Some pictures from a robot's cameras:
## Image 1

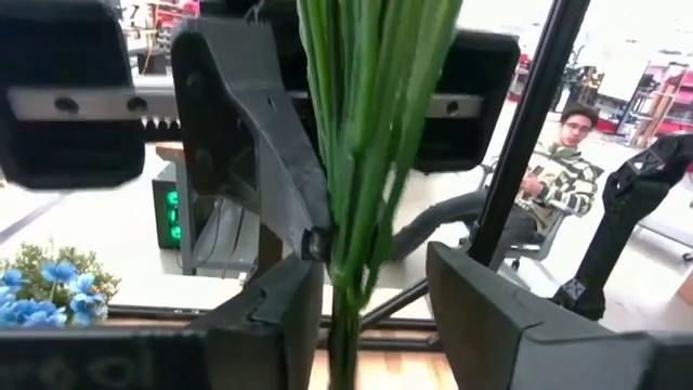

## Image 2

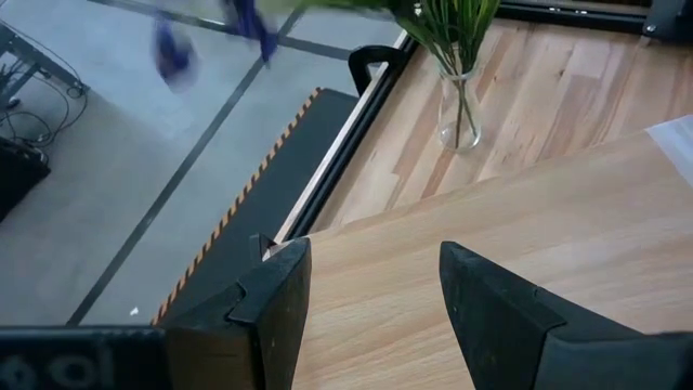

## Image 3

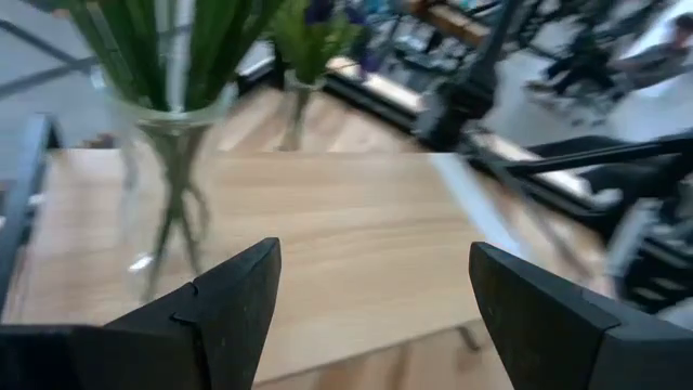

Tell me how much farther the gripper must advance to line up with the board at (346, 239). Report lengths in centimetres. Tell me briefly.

The board at (346, 239): 17.0 cm.

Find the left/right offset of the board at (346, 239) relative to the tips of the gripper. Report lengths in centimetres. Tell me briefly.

1.2 cm left to line up with the board at (346, 239).

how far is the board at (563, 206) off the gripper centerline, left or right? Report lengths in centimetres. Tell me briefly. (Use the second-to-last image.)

Roughly 17.0 cm right for the board at (563, 206).

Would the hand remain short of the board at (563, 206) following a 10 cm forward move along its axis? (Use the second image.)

Yes

